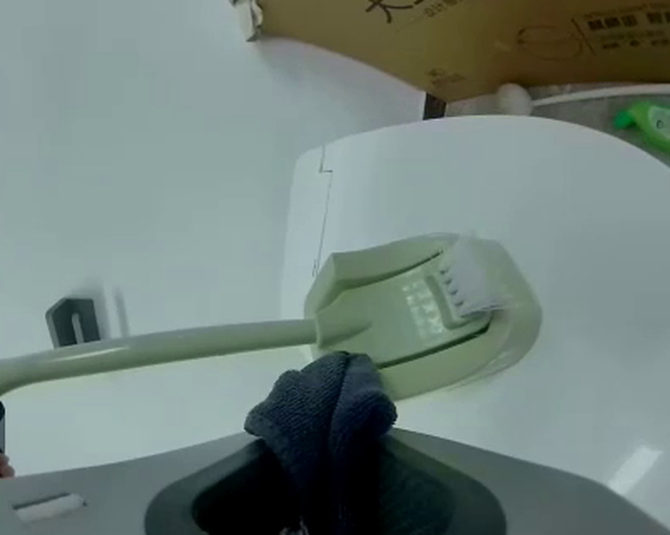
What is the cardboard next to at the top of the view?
A glossy white surface
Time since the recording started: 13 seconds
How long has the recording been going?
13 seconds
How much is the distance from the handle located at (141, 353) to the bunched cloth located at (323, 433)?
Roughly 0.085 m.
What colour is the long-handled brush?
The brush's handle and head are pale green.
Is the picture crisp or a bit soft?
A bit soft and blurry
